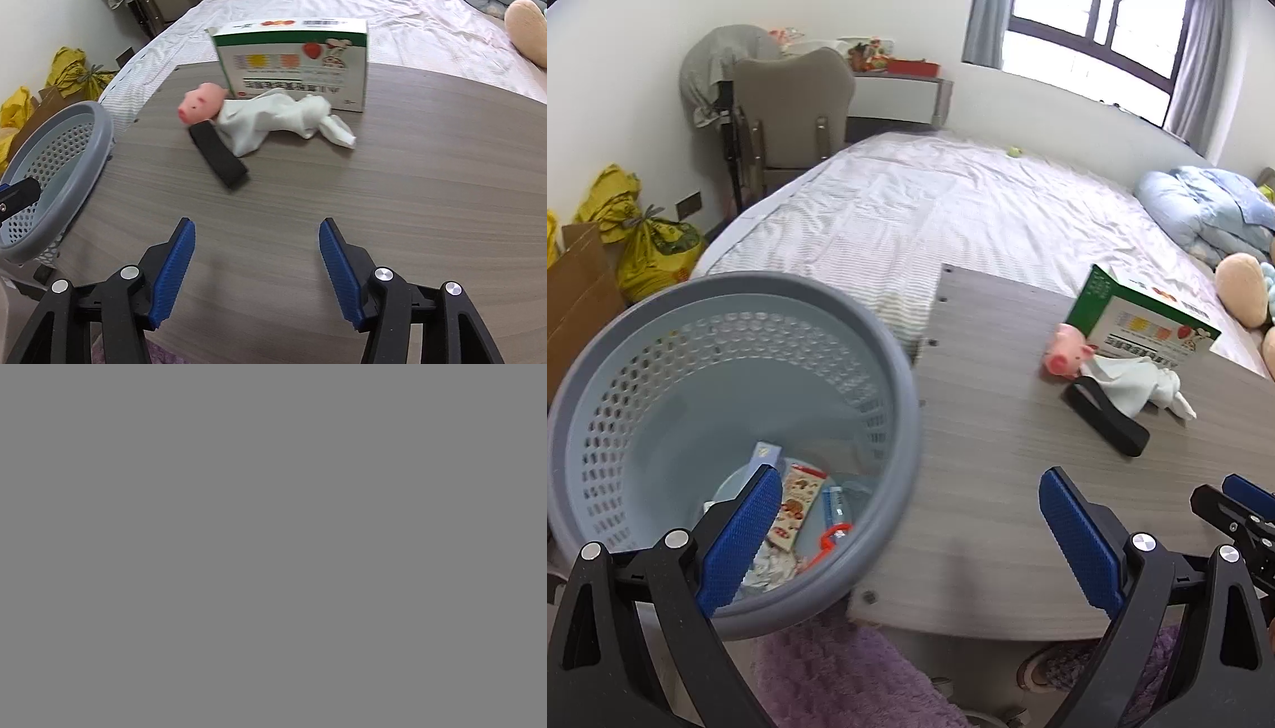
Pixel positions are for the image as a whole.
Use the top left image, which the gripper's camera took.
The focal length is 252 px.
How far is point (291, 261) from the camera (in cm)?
14.8
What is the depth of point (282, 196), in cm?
17.8
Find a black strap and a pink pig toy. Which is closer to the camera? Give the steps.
Black strap: at (221, 161), depth ~ 18.7 cm
Pink pig toy: at (200, 103), depth ~ 21.8 cm
Compare the depths: 18.7 < 21.8
Answer: black strap
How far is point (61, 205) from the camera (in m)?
0.19
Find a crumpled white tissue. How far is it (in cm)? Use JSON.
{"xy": [276, 120], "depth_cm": 18.5}
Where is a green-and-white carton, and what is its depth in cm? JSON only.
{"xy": [292, 63], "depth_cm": 19.2}
